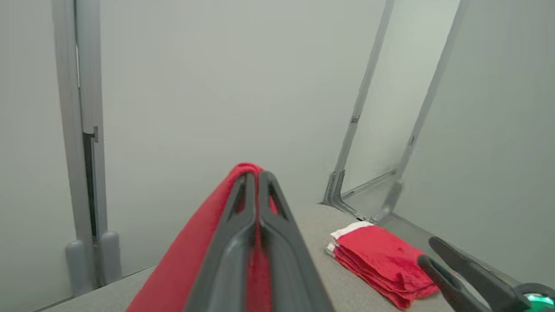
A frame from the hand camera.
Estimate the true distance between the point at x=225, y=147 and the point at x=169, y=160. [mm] 165
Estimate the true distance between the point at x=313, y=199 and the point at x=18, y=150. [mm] 1033
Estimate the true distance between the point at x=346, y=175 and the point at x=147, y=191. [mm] 930
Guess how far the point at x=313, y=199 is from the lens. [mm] 1231
